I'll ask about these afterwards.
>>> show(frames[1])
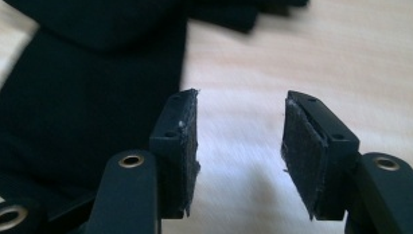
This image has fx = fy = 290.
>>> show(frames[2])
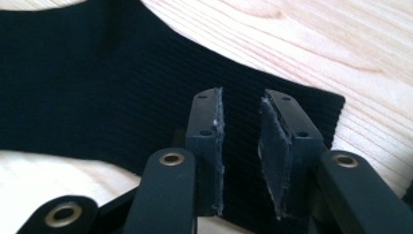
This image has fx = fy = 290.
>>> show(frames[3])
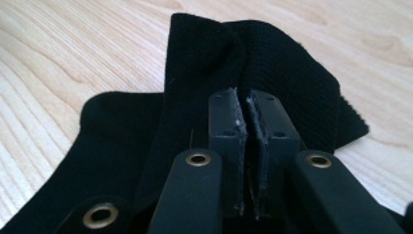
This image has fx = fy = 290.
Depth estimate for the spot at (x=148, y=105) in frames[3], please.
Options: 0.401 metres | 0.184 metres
0.184 metres
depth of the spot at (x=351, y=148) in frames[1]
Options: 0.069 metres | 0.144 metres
0.069 metres
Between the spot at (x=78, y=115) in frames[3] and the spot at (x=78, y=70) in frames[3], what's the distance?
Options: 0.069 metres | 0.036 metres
0.036 metres
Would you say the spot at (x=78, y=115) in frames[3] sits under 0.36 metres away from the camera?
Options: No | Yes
Yes
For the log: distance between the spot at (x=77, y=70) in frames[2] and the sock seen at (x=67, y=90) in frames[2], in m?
0.012 metres.
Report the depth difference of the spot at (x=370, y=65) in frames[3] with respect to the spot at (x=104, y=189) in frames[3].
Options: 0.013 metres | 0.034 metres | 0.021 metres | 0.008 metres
0.034 metres
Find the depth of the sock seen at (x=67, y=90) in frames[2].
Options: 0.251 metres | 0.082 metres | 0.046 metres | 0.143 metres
0.143 metres
